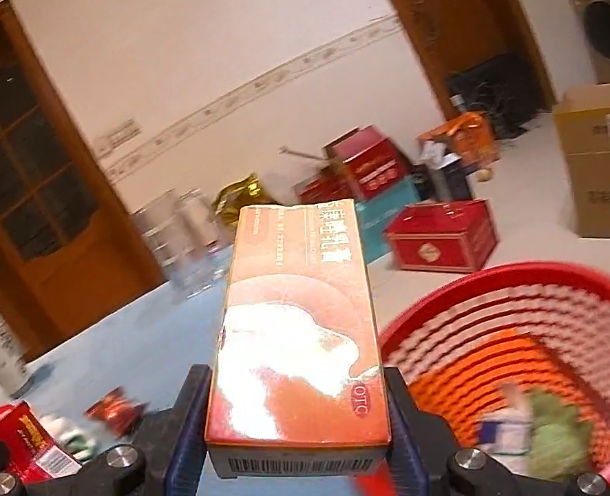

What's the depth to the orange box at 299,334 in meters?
That's 0.12 m.
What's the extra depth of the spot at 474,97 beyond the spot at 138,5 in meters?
Looks like 0.59 m.
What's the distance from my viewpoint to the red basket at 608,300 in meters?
0.23 m, roughly.
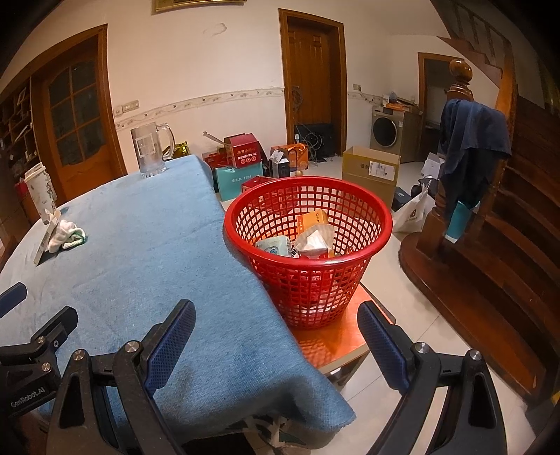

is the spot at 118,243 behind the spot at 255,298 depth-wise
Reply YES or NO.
YES.
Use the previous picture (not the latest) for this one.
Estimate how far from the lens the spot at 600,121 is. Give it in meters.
Around 1.06 m.
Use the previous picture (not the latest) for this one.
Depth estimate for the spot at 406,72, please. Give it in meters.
Somewhere near 2.29 m.
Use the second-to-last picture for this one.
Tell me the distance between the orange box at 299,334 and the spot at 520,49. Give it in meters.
Approximately 3.15 m.
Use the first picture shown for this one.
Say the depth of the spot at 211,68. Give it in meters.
It's about 2.04 m away.
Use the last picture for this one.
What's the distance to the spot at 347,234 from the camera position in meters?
Close to 0.33 m.
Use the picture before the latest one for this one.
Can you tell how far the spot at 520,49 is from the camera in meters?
That's 2.47 m.
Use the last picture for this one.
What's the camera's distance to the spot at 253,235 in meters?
Close to 0.32 m.
